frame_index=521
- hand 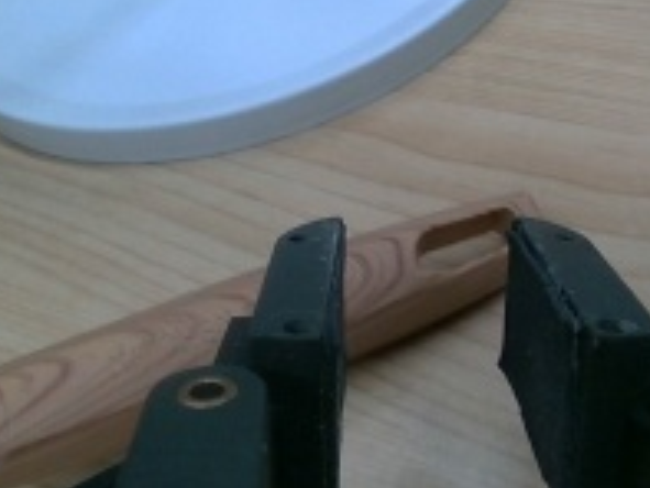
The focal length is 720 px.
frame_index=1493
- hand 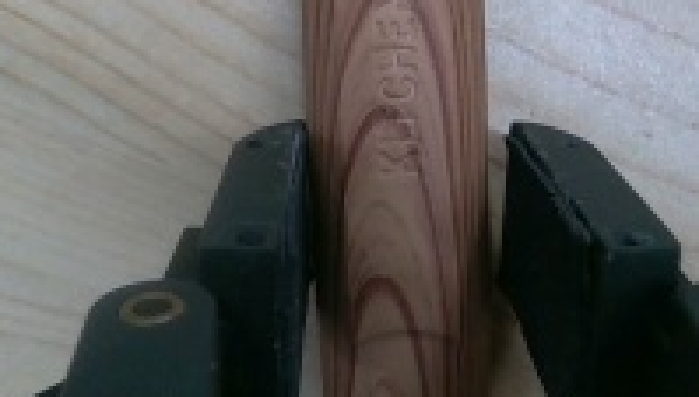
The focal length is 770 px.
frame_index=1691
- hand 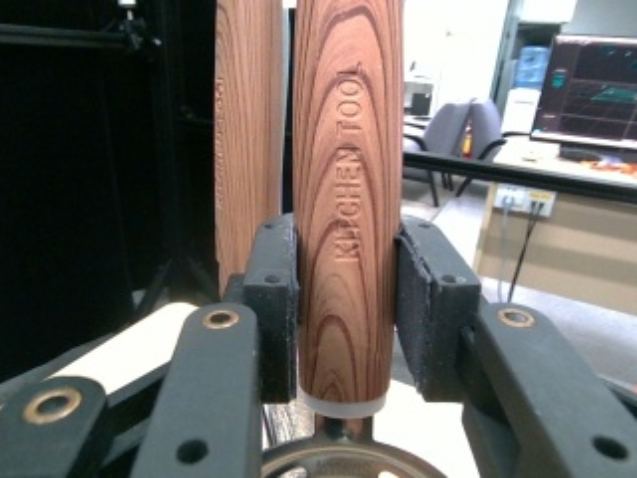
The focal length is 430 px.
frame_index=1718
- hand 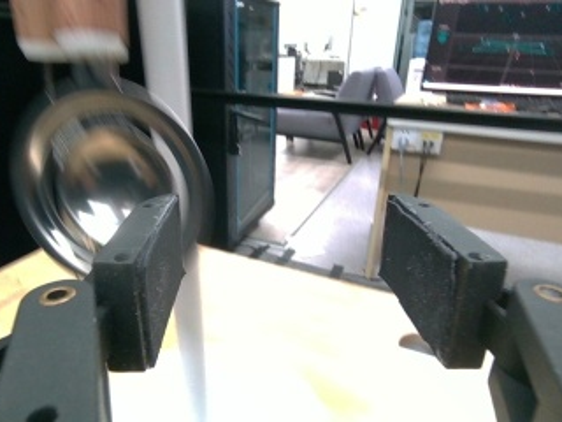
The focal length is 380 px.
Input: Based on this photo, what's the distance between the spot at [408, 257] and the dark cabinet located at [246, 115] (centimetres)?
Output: Approximately 157.8 cm.
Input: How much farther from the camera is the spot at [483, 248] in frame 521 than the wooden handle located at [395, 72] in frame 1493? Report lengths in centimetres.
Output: 5.7 cm.
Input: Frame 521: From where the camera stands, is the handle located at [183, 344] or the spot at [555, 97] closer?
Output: The handle located at [183, 344].
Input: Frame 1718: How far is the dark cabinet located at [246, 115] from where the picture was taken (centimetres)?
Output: Approximately 160.5 cm.
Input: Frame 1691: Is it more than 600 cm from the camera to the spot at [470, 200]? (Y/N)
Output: N.
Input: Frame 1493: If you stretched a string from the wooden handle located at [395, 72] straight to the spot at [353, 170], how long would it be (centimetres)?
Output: Approximately 1.2 cm.
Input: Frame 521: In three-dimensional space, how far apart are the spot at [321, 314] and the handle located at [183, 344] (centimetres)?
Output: Approximately 5.4 cm.
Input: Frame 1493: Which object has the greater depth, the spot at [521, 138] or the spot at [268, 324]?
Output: The spot at [521, 138].
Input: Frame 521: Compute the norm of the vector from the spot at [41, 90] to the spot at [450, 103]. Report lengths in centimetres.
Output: Approximately 11.9 cm.
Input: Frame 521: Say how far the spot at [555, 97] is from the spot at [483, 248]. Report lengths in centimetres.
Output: Approximately 5.8 cm.
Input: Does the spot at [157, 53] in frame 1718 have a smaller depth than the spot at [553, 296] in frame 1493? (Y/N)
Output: N.
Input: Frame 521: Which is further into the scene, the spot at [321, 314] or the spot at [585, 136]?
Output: The spot at [585, 136].
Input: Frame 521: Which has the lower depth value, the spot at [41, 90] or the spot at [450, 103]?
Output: The spot at [450, 103].
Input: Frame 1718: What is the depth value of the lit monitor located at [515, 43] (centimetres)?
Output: Approximately 148.4 cm.
